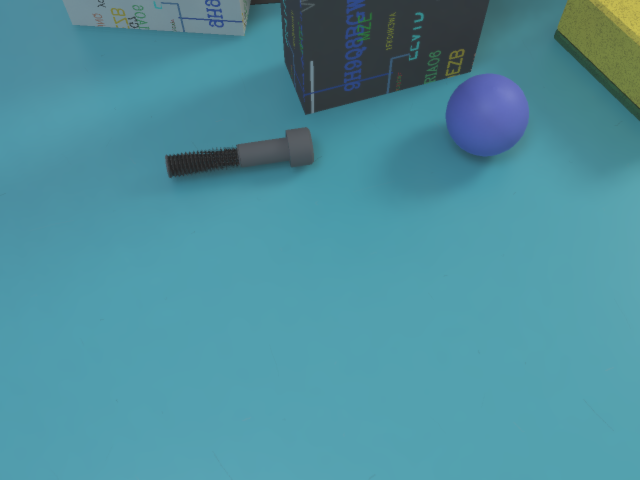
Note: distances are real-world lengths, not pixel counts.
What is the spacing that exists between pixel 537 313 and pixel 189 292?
158mm

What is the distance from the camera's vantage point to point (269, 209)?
0.357 meters

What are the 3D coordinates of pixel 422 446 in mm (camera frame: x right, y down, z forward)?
(42, 85, 303)

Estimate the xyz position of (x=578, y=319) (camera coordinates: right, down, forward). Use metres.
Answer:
(0.116, 0.036, 0.329)

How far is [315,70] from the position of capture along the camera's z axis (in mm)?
356

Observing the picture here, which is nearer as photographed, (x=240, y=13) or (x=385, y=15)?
(x=385, y=15)

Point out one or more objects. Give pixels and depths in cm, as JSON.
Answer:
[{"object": "ball", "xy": [487, 114], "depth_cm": 33.9}]

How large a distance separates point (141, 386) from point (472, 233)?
0.167 meters

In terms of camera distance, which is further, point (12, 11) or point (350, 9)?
point (12, 11)

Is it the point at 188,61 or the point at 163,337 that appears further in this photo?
the point at 188,61

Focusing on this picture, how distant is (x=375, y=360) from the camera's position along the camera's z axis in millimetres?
321

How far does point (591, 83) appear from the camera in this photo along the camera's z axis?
393 mm

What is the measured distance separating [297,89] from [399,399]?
170mm

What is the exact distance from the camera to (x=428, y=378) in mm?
317

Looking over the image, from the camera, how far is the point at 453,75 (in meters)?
0.394

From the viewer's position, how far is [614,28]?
1.194ft

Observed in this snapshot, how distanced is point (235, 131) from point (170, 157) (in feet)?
0.136

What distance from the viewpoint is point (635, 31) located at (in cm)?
35.7
